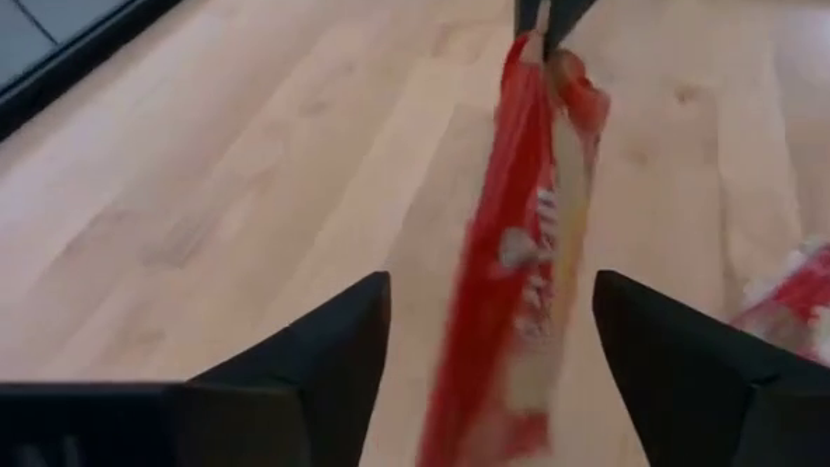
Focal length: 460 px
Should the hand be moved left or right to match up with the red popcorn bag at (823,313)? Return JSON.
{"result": "right"}
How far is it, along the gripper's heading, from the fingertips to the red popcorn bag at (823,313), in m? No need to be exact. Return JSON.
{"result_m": 0.10}
